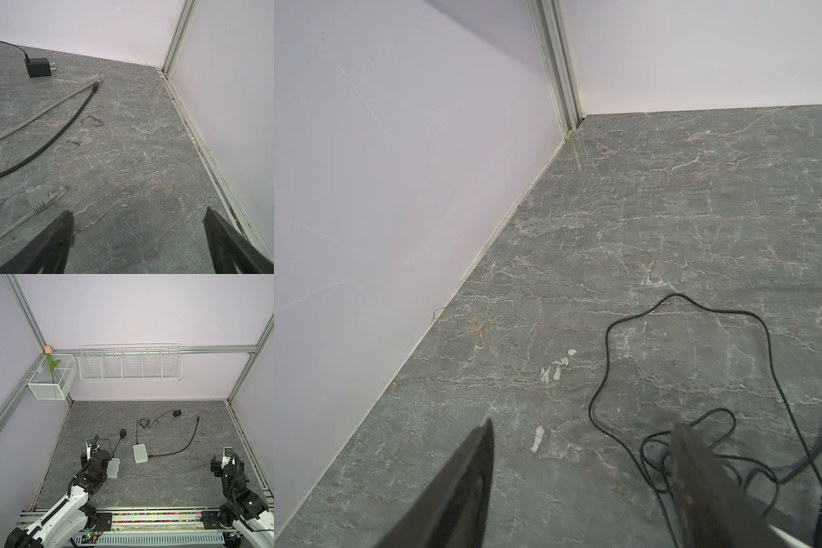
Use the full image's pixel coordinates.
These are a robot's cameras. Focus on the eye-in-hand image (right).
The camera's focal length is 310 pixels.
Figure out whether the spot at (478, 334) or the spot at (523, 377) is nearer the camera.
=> The spot at (523, 377)
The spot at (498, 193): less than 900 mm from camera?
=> Yes
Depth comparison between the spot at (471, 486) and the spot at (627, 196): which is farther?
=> The spot at (627, 196)
